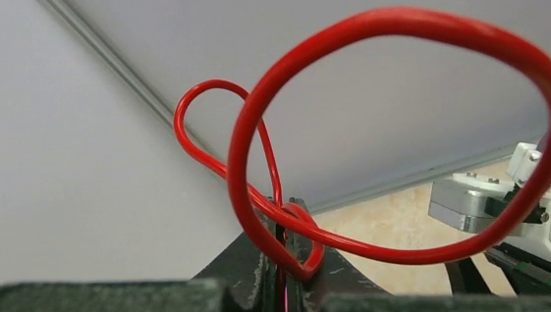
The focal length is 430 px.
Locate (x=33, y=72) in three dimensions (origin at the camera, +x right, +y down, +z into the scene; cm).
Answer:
(-40.0, -13.9, 70.4)

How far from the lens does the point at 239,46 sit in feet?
2.54

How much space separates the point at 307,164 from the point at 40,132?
0.52 m

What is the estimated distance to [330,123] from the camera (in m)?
0.85

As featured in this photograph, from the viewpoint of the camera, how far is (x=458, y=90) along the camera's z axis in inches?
29.57

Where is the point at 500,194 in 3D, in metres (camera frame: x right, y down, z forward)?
(0.116, 0.020, 0.215)

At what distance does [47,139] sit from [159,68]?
25.6cm

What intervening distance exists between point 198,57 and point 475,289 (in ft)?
2.17

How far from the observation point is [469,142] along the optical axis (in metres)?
0.82

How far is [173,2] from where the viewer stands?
2.432 ft

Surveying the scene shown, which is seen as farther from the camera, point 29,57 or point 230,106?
point 230,106

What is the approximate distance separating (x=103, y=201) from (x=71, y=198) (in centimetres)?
5.9

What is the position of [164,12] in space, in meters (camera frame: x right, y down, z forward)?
(-0.198, -0.256, 0.757)

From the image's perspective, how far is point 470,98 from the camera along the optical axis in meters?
0.76

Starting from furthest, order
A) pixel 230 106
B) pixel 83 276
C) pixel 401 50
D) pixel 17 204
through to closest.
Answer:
pixel 230 106 > pixel 401 50 > pixel 83 276 > pixel 17 204

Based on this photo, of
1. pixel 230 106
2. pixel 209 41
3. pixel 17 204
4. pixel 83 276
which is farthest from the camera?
pixel 230 106

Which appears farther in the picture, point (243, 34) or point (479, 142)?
point (479, 142)

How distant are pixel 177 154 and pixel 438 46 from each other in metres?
0.56

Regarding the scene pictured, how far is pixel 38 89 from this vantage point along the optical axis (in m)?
0.70

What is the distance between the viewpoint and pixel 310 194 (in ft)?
3.32

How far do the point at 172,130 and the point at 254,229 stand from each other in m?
0.88

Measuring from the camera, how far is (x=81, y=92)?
76.8 centimetres

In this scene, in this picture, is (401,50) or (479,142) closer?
(401,50)
